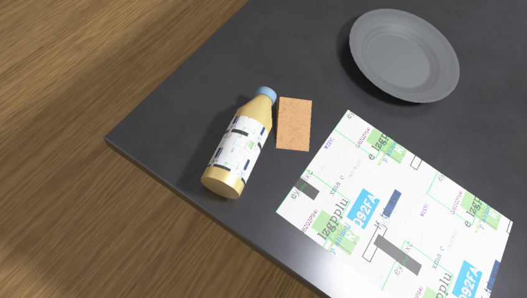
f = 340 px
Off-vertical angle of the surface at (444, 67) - 60°
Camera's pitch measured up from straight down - 27°
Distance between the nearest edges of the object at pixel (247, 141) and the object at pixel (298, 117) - 0.7 centimetres
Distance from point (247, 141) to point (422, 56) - 39.7 centimetres
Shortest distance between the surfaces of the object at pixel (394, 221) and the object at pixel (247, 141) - 5.6 centimetres
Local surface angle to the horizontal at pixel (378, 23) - 29°
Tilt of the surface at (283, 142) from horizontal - 17°
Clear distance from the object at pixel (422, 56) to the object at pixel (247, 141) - 15.8 centimetres
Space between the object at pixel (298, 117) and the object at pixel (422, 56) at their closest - 10.9 centimetres
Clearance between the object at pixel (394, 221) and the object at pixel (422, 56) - 5.7 centimetres
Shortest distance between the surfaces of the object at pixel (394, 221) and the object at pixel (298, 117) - 1.1 centimetres
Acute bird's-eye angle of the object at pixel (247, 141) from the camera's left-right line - 68°
